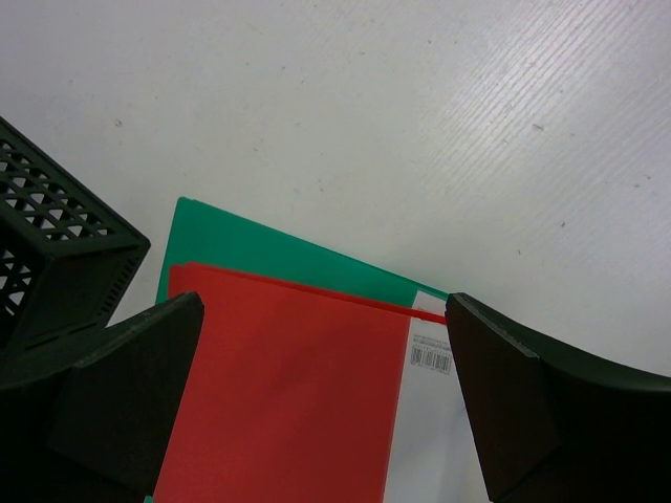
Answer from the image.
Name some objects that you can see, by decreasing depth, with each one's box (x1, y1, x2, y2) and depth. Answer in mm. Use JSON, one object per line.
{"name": "green book", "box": [157, 198, 447, 307], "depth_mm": 319}
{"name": "red book", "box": [155, 265, 447, 503], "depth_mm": 297}
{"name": "black plastic basket", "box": [0, 117, 150, 362], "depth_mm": 264}

